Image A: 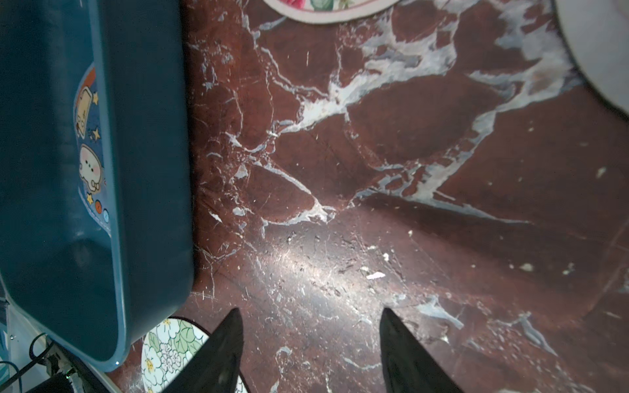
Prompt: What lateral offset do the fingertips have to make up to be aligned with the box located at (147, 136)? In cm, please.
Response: 11.2 centimetres to the left.

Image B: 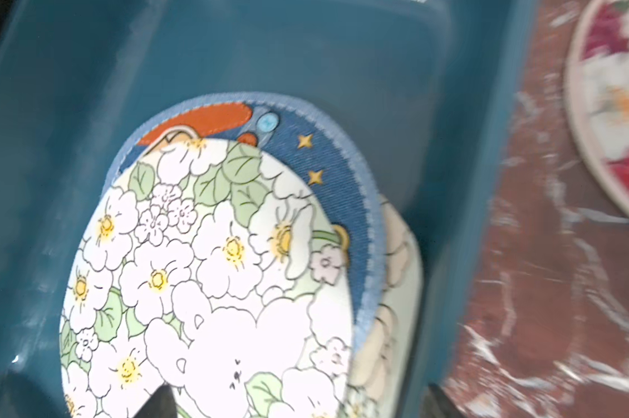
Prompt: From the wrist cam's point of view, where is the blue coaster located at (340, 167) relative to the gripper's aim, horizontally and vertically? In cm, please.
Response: 2.3 centimetres to the right, then 1.1 centimetres up.

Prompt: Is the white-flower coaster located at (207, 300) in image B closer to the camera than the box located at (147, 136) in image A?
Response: No.

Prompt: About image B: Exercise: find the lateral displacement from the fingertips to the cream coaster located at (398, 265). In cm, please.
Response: 4.6 centimetres to the right.

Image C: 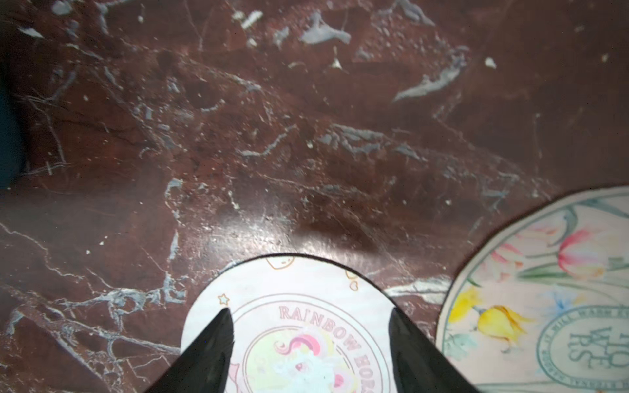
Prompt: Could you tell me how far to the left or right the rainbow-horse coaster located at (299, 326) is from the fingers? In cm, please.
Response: 0.7 centimetres to the left.

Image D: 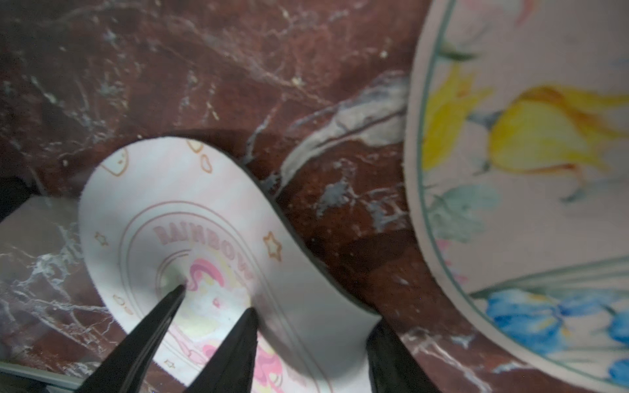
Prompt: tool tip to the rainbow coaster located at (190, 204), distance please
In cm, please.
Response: Approximately 6.7 centimetres.

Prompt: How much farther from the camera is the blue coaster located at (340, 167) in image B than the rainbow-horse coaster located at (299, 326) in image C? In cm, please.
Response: 4.2 centimetres.

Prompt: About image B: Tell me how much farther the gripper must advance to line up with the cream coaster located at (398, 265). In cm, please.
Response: Approximately 7.5 centimetres.

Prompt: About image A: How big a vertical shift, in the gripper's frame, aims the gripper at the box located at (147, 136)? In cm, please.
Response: 5.3 centimetres up.

